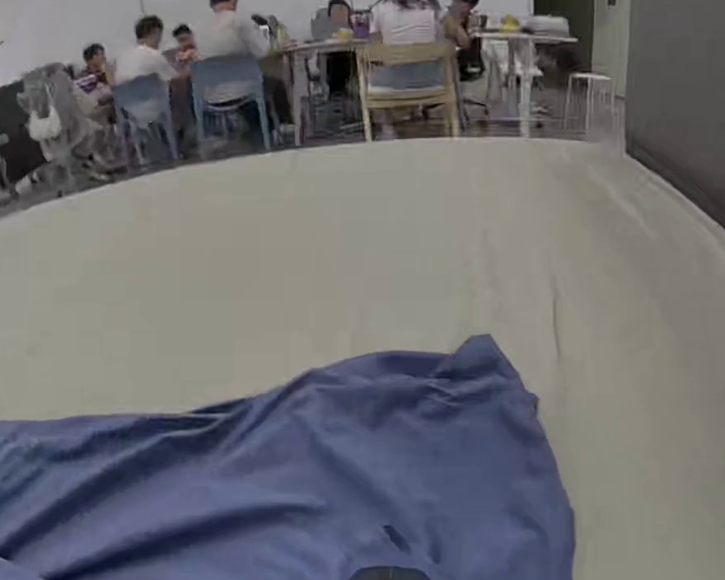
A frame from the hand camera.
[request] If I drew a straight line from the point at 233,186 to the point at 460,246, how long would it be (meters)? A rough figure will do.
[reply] 0.58
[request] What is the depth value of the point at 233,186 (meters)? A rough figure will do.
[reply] 1.00
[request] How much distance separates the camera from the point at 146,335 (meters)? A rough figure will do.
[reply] 0.53
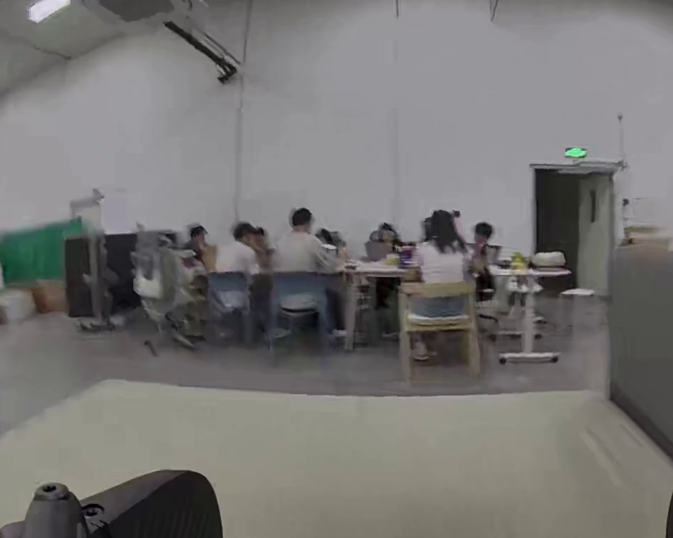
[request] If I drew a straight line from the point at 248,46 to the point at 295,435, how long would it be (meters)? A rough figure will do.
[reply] 6.84
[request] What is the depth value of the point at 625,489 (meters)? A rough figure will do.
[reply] 0.60
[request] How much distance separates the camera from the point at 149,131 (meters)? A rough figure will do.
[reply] 6.75
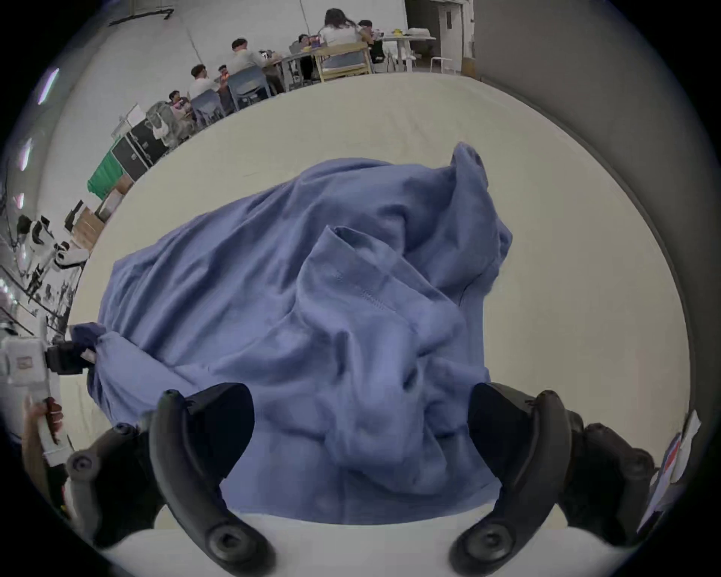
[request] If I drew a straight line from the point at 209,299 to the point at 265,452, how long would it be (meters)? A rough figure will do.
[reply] 0.13
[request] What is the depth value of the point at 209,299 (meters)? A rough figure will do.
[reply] 0.16
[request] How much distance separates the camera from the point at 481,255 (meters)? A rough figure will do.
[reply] 0.12
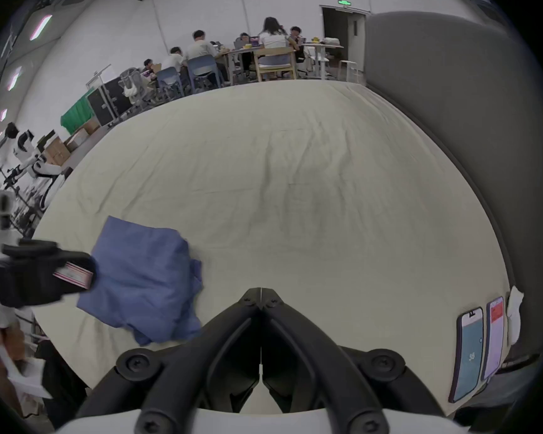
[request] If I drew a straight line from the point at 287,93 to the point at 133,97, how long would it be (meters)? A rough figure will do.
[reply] 3.59
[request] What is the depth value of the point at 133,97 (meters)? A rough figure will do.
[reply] 2.24
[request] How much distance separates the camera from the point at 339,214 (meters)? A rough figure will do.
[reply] 0.29
